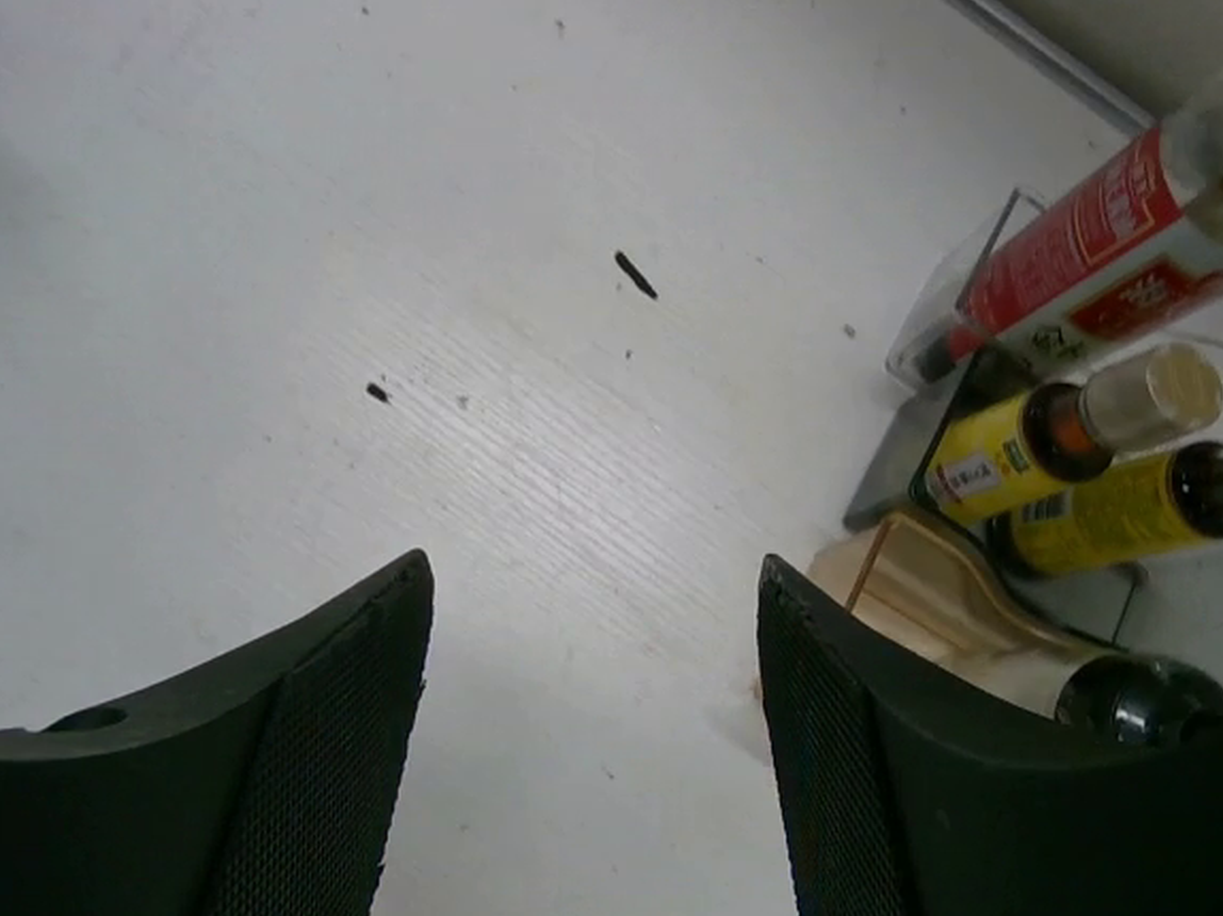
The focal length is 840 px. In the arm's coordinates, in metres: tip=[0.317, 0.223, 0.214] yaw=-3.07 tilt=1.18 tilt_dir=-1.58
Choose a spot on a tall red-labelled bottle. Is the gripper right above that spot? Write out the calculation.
Tall red-labelled bottle: pixel (1085, 235)
Spot straight below the gripper: (509, 655)
Gap right in the image: about 0.189 m
Gap up in the image: about 0.144 m
Image right, in the arm's axes = (cos(yaw), sin(yaw)) = (cos(-3.07), sin(-3.07)) = (-0.997, -0.072)
Image up, in the arm's axes = (-sin(yaw), cos(yaw)) = (0.072, -0.997)
Move = gap right * image right + gap up * image up = 0.189 * (-0.997, -0.072) + 0.144 * (0.072, -0.997) = (-0.178, -0.157) m
New position = tip + move = (0.317, 0.223) + (-0.178, -0.157) = (0.139, 0.066) m
Distance to move = sqrt((-0.178)^2 + (-0.157)^2) = 0.237 m
Lined up (within 0.02 m)? 0.237 >= 0.02, so no
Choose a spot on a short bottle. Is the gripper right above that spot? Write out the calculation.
Short bottle: pixel (1138, 695)
Spot straight below the gripper: (509, 655)
Gap right in the image: about 0.191 m
Gap up in the image: about -0.016 m
Image right, in the arm's axes = (cos(yaw), sin(yaw)) = (cos(-3.07), sin(-3.07)) = (-0.997, -0.072)
Image up, in the arm's axes = (-sin(yaw), cos(yaw)) = (0.072, -0.997)
Move = gap right * image right + gap up * image up = 0.191 * (-0.997, -0.072) + (-0.016) * (0.072, -0.997) = (-0.192, 0.002) m
New position = tip + move = (0.317, 0.223) + (-0.192, 0.002) = (0.125, 0.225) m
Distance to move = sqrt((-0.192)^2 + 0.002^2) = 0.192 m
Lined up (within 0.02 m)? 0.192 >= 0.02, so no
